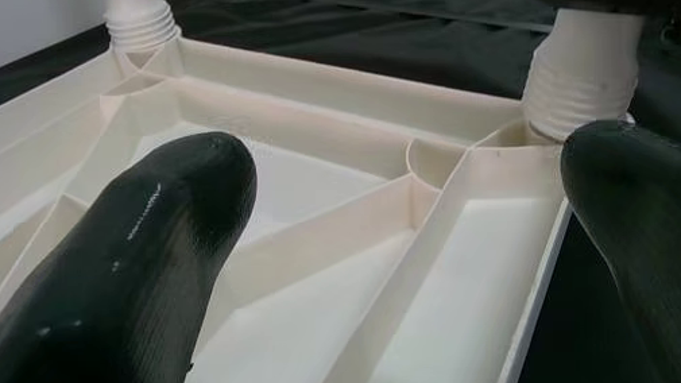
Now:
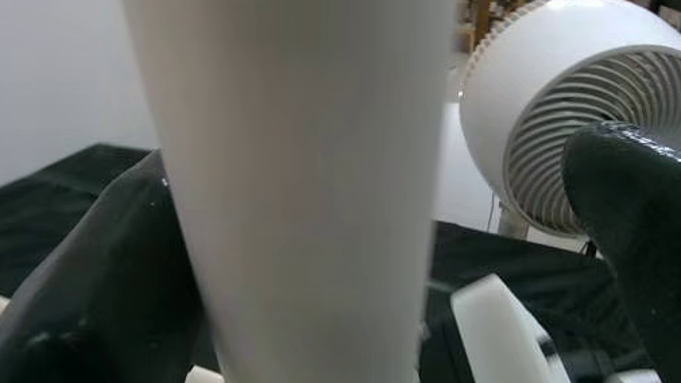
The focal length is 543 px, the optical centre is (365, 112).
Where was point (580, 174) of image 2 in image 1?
on the gripper
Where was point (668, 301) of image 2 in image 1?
on the gripper
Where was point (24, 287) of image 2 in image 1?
on the gripper
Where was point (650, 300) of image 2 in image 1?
on the gripper
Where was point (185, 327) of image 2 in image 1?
on the gripper
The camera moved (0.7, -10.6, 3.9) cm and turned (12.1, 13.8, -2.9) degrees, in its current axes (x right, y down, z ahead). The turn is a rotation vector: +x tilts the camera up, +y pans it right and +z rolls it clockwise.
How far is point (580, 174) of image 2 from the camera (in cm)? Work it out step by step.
Match in image 1: it moves with the camera, so can't triangulate
Estimated depth ≈ 9.5 cm
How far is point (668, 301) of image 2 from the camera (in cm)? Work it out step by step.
Match in image 1: it moves with the camera, so can't triangulate
Estimated depth ≈ 7.0 cm
